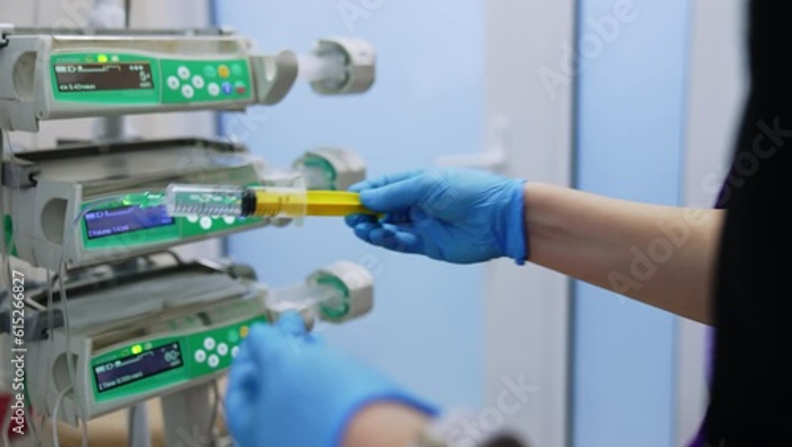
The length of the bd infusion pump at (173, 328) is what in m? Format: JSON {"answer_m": 0.33}
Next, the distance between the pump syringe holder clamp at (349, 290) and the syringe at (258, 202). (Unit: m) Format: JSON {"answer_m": 0.23}
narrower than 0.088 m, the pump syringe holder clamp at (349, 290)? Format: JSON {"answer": true}
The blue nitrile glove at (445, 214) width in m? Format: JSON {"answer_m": 0.09}
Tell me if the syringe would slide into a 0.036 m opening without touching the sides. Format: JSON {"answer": true}
